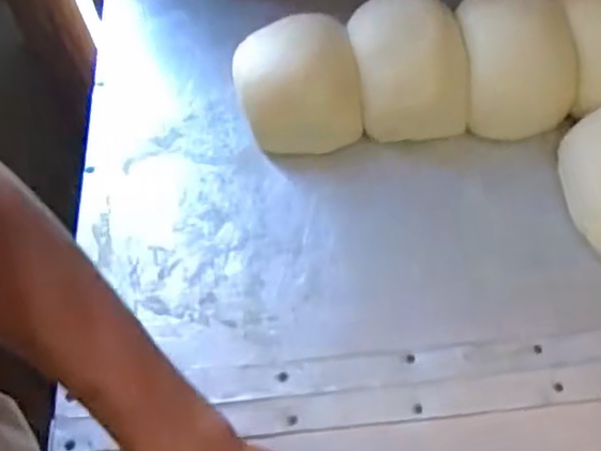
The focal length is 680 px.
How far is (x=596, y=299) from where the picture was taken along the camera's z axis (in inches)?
20.31

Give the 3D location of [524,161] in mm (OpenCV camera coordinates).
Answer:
(191, -55, 575)

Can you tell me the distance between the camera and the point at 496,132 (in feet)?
1.923

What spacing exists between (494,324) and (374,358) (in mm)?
94

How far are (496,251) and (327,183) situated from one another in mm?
151

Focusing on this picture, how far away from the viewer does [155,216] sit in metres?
0.576

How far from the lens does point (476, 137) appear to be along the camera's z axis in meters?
0.589

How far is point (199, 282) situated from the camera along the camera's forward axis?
0.545 meters

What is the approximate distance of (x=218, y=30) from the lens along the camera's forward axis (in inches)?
25.84

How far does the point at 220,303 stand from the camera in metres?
0.536

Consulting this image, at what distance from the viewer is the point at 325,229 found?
0.567m

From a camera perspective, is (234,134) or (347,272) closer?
(347,272)

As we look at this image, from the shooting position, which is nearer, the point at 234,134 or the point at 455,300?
the point at 455,300

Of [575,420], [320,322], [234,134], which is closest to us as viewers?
[575,420]

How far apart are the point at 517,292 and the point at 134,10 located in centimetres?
48.0

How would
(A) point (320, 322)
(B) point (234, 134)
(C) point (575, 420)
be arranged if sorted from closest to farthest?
1. (C) point (575, 420)
2. (A) point (320, 322)
3. (B) point (234, 134)

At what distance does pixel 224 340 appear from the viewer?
1.714 ft

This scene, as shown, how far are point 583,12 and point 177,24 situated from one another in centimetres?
37.9

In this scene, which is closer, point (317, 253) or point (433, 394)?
point (433, 394)

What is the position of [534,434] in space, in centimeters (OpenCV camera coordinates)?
(15.8, 14.0, 47.1)

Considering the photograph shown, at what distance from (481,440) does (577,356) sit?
9.6cm

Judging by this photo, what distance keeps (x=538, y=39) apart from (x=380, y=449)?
35.2 cm

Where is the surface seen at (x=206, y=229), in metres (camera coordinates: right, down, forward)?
(-0.078, 0.003, 0.570)
